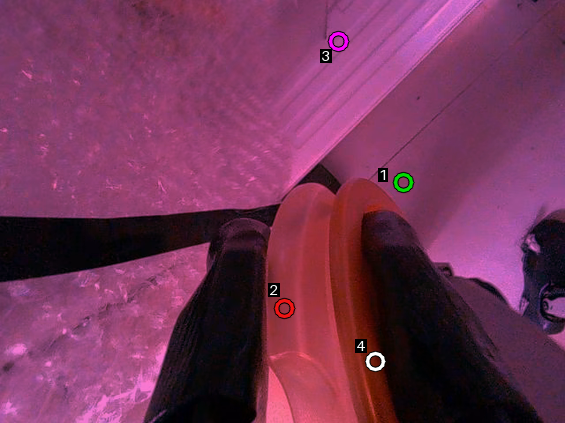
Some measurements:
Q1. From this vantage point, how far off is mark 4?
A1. 0.069 m

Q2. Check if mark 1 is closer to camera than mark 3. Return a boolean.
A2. False

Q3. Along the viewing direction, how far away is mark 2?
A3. 0.079 m

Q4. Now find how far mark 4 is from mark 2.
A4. 0.022 m

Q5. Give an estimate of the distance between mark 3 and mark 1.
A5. 0.271 m

